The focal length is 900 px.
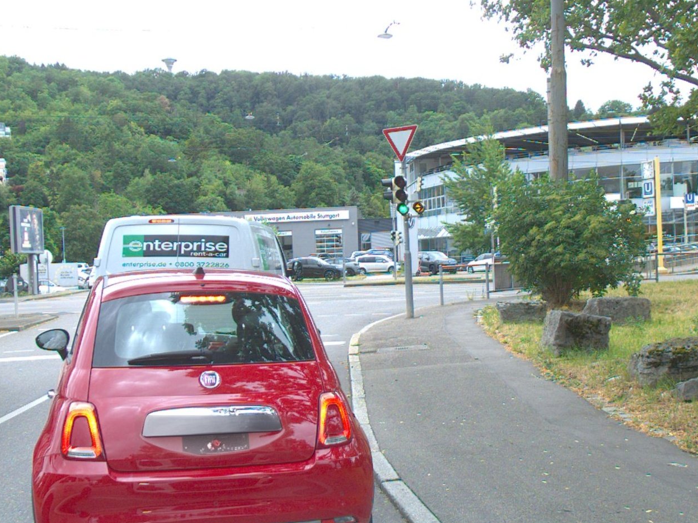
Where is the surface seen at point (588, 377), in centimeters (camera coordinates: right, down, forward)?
(260, 120, 977)

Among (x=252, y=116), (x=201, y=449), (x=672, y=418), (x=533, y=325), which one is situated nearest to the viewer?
(x=201, y=449)

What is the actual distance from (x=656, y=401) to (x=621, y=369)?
4.87ft

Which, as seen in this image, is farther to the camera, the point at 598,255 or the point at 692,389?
the point at 598,255

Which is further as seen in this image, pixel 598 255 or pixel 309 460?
pixel 598 255

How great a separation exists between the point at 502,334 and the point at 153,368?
433 inches

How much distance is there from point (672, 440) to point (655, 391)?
1.64m

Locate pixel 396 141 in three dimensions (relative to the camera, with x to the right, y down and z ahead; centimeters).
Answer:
(104, -251, 1985)

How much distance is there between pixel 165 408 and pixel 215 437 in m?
0.25

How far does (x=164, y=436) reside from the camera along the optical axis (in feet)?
13.0

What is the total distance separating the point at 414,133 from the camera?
64.8ft

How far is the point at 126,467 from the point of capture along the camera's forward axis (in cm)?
389

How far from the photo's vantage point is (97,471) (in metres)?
3.85

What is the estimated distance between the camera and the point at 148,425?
397 centimetres

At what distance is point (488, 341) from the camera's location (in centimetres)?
1354

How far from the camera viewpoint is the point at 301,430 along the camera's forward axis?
4.11m

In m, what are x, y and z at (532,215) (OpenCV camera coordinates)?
(3.75, -0.89, 18.45)

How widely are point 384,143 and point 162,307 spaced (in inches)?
628

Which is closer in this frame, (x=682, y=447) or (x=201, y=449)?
(x=201, y=449)

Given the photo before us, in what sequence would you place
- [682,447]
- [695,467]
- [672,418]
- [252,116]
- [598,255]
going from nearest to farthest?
[695,467], [682,447], [672,418], [598,255], [252,116]

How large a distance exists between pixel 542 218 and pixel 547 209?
0.38 meters

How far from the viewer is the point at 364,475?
4132 millimetres

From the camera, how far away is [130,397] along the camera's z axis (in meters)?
4.03
